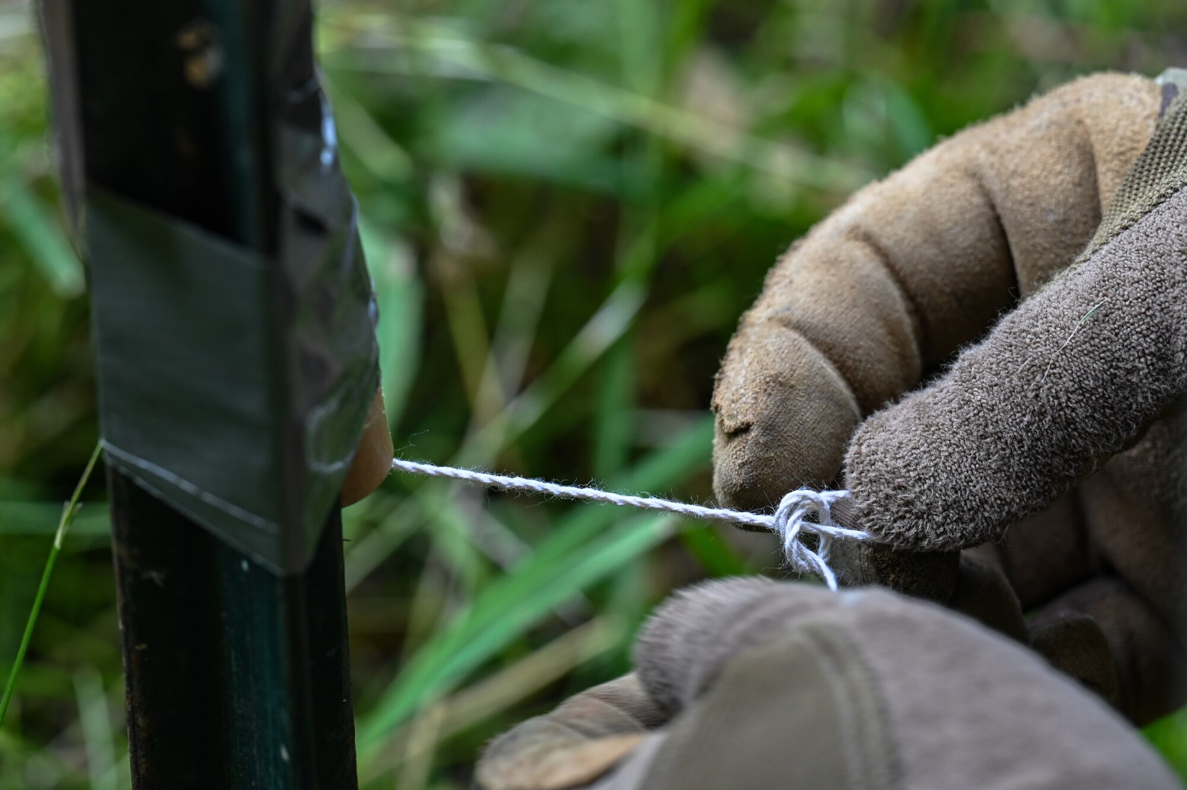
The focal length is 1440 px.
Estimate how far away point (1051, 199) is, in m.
0.266
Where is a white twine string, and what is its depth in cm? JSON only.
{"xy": [776, 522], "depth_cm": 23.1}
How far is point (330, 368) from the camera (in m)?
0.194
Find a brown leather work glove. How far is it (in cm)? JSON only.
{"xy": [821, 706], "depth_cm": 18.0}
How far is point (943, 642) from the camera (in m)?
0.184
